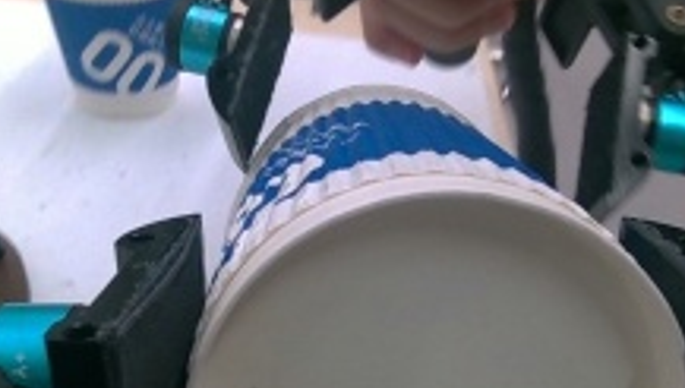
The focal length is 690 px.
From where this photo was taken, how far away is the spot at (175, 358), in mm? The spot at (175, 358) sits about 84 millimetres away.
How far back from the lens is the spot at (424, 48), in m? That's 0.237 metres.
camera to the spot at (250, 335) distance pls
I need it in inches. 2.9 inches or so.
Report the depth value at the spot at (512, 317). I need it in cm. 7.2 centimetres from the camera.
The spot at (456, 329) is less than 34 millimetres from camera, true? no
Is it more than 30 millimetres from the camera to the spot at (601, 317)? yes
